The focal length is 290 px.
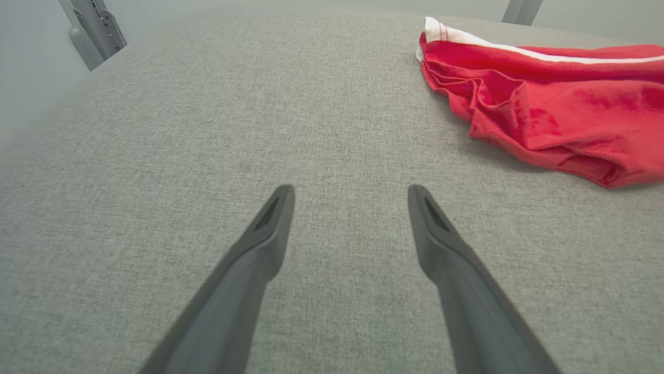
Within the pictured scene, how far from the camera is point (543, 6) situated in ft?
1.90

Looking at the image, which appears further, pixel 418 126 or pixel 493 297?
pixel 418 126

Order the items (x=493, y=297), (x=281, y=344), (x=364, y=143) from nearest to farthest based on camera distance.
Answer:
(x=493, y=297) < (x=281, y=344) < (x=364, y=143)

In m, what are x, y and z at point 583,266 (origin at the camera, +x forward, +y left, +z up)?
(0.136, -0.128, -0.041)

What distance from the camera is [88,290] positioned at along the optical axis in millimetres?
132

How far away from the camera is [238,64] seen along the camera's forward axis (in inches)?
9.84

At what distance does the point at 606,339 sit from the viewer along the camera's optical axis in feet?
0.39

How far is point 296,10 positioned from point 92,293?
1.147ft

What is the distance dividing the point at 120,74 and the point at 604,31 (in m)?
0.93

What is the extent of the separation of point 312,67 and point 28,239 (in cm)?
21.9

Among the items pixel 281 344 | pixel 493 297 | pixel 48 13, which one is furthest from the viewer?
pixel 48 13

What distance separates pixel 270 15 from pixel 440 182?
297mm

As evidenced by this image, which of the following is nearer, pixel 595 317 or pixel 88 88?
pixel 595 317

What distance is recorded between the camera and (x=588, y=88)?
0.18m

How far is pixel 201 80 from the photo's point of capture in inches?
9.20

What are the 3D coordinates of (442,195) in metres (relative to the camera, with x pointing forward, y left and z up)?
(0.160, -0.064, -0.005)

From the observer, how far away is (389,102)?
21.0 cm

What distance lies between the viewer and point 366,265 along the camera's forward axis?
13.9 cm

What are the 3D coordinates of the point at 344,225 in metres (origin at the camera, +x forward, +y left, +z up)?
(0.151, -0.007, -0.020)

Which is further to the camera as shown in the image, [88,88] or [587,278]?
[88,88]

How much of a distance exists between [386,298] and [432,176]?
78mm

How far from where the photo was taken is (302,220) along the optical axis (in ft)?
0.50
